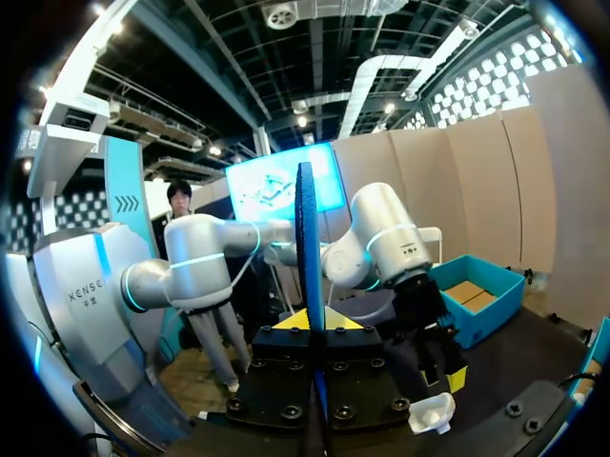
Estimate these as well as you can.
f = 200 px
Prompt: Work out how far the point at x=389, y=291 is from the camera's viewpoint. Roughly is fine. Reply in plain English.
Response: The camera sees the point at x=389, y=291 at a depth of 95 centimeters.

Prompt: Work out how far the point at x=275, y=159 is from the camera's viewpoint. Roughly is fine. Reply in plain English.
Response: The camera sees the point at x=275, y=159 at a depth of 174 centimeters.

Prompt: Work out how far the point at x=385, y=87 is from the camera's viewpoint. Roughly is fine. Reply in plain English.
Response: The camera sees the point at x=385, y=87 at a depth of 464 centimeters.

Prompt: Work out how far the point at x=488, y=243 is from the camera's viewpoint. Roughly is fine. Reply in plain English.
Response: The camera sees the point at x=488, y=243 at a depth of 177 centimeters.

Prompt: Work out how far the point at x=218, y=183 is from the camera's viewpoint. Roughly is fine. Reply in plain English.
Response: The camera sees the point at x=218, y=183 at a depth of 228 centimeters.

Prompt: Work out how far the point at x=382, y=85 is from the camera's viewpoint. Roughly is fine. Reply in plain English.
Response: The camera sees the point at x=382, y=85 at a depth of 452 centimeters.

